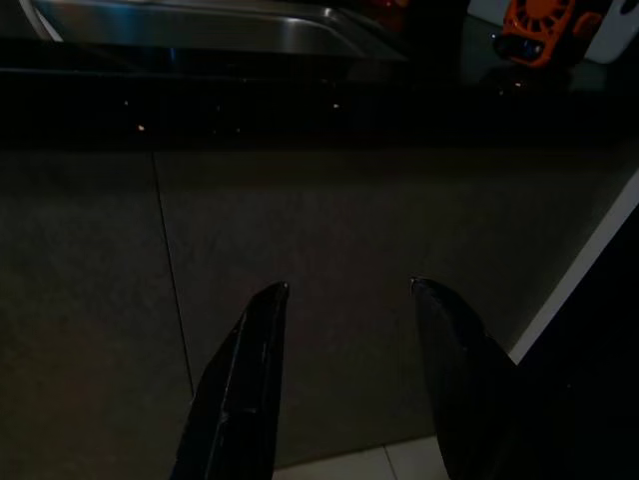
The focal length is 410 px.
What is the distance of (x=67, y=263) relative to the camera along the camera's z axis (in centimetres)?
36.4

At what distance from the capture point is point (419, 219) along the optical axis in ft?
1.465

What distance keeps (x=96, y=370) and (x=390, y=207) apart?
15.13 inches

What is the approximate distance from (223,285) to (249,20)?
461 mm

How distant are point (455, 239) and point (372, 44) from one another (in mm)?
275

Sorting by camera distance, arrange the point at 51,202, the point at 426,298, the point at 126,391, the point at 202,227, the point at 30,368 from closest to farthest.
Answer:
the point at 426,298 < the point at 51,202 < the point at 202,227 < the point at 30,368 < the point at 126,391

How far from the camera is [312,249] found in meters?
0.432

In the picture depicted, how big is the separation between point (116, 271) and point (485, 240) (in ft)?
1.385

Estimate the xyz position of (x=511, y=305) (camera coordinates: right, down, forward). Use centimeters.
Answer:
(30.4, 11.9, 61.7)

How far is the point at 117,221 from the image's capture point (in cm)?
35.2

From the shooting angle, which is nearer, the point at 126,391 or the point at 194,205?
the point at 194,205

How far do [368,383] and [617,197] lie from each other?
1.423ft

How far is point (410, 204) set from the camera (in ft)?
1.407

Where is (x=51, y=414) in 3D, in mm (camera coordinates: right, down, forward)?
(-324, 227, 484)

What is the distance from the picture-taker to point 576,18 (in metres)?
0.366

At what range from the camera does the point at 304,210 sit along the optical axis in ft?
1.306

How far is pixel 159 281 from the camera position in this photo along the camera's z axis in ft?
1.330

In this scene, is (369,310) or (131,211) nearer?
(131,211)

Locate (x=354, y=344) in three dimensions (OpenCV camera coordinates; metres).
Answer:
(0.053, 0.161, 0.558)

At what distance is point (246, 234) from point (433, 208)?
206 millimetres

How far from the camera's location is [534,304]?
62.6cm

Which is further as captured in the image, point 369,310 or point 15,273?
point 369,310

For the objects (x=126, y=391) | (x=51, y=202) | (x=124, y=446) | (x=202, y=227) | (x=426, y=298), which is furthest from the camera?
(x=124, y=446)
